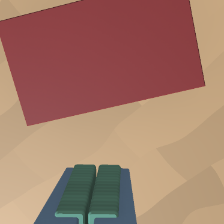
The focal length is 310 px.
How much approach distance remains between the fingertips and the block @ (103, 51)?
4.7 cm forward.
